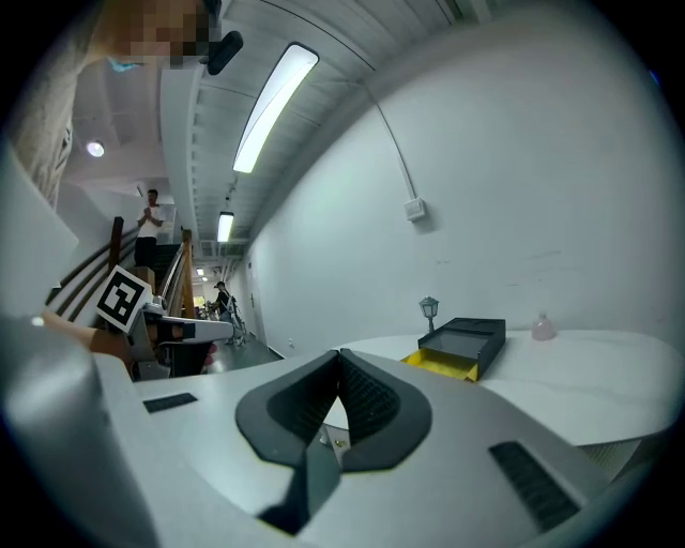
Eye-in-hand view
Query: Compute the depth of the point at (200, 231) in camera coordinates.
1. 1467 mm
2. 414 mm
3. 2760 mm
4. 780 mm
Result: 3.
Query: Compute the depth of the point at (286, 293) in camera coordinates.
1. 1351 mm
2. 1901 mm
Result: 2.
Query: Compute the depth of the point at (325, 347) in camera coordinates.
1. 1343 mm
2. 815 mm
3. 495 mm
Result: 1.
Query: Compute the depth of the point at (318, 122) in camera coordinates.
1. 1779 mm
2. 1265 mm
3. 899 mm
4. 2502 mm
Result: 2.
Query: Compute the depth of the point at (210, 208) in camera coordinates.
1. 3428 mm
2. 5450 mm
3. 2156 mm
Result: 3.
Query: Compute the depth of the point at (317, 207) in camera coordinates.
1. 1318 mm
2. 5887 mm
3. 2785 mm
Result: 1.
